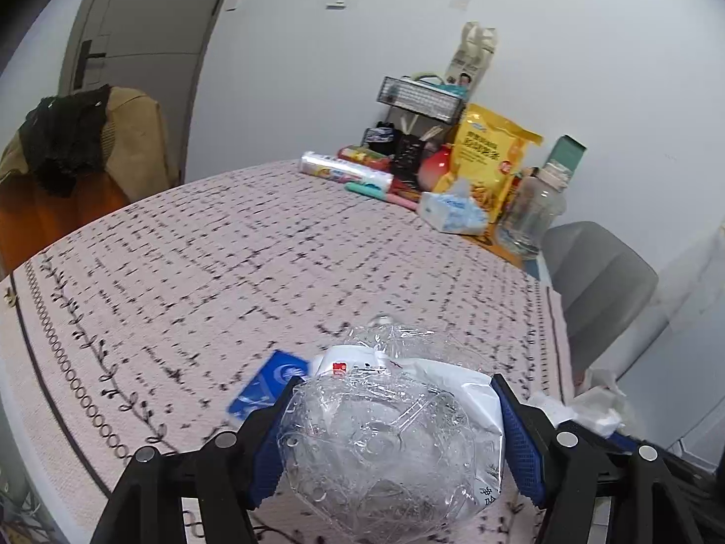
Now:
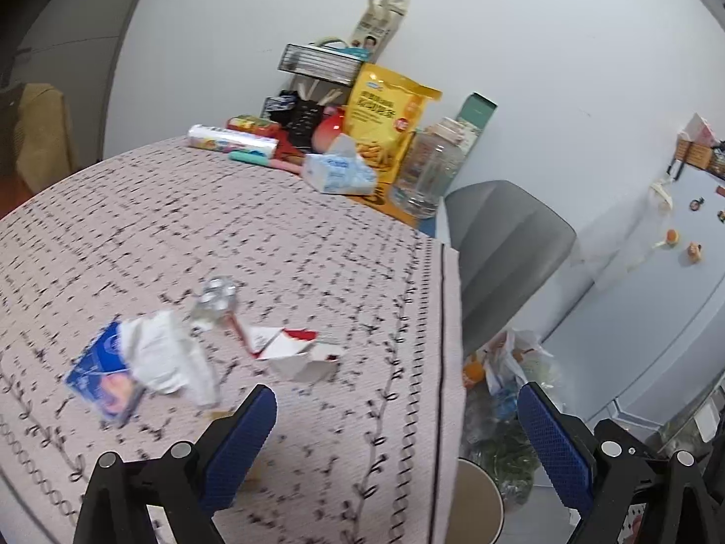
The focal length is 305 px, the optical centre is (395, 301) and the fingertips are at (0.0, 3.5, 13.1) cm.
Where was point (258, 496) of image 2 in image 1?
[437, 519]
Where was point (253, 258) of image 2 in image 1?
[399, 295]
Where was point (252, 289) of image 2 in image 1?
[406, 325]
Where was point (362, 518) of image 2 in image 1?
[513, 531]
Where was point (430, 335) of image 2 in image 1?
[551, 374]
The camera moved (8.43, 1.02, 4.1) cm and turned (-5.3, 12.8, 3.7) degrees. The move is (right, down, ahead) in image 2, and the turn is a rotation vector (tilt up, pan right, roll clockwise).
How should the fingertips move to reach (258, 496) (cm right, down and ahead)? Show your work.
Match in image 1: (437, 519)
Lens distortion: too large to triangulate
Depth ≈ 15.2 cm
Right of the camera ≈ -8.8 cm
Down from the camera ≈ 12.6 cm
Offset = (right, down, depth) - fingertips = (-8.8, 12.6, 15.2) - (0.0, 3.5, 13.1) = (-8.8, 9.1, 2.1) cm
Is that point where the fingertips would close? no
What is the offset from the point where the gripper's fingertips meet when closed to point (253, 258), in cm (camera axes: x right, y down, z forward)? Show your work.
Match in image 1: (399, 295)
Lens distortion: too large to triangulate
Depth ≈ 32.1 cm
Right of the camera ≈ -16.3 cm
Down from the camera ≈ -4.9 cm
Offset = (right, down, depth) - fingertips = (-16.3, -4.9, 32.1) - (0.0, 3.5, 13.1) = (-16.3, -8.4, 19.0) cm
Is that point where the fingertips would close? no
